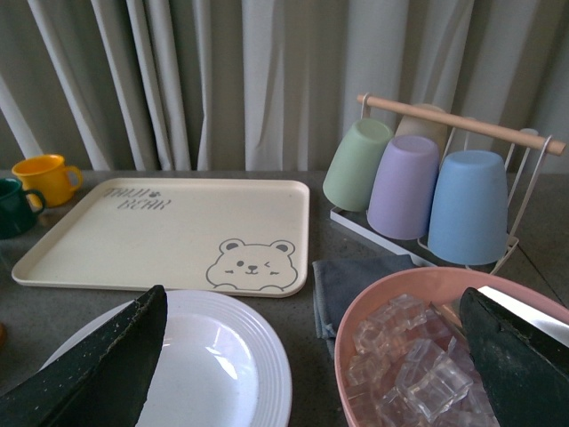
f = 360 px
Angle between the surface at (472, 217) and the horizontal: 80°
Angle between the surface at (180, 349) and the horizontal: 21°
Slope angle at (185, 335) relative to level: 49°
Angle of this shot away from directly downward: 57°
